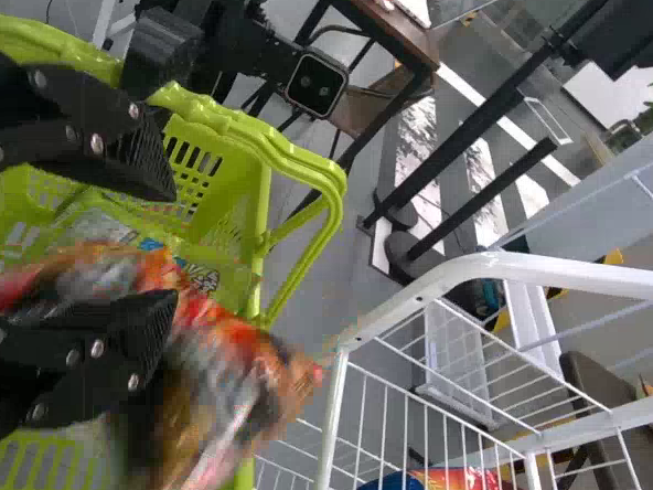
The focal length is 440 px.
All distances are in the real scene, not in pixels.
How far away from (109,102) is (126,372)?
8.8cm

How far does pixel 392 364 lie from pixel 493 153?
3058 mm

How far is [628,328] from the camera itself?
56.33 inches

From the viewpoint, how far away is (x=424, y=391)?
1719 mm

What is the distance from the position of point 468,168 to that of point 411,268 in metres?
1.736

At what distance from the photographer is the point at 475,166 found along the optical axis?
3.709 metres

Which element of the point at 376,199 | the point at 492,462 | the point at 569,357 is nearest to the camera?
the point at 492,462

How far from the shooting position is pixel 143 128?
154mm

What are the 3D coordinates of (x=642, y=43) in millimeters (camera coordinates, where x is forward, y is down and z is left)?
(1388, -652, -1020)

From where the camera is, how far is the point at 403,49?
3.575 ft

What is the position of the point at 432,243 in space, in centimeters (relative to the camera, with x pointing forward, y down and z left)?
(214.0, -0.8, -52.3)

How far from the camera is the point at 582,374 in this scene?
1.060m

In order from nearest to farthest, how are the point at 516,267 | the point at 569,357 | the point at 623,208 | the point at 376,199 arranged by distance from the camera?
the point at 516,267 → the point at 569,357 → the point at 623,208 → the point at 376,199

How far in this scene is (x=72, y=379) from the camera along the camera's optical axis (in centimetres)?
12.6

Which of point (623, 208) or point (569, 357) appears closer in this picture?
point (569, 357)

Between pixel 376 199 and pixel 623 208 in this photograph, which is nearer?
pixel 623 208

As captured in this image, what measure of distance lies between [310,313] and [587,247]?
1.228 meters

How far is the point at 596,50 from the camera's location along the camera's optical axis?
57.56 inches

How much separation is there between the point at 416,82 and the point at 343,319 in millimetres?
972

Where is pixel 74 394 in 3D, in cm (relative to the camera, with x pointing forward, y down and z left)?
(12.6, 4.4, 7.4)

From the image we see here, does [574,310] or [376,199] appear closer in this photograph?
[574,310]

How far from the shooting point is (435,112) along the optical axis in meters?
3.877

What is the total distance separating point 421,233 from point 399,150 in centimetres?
74.4
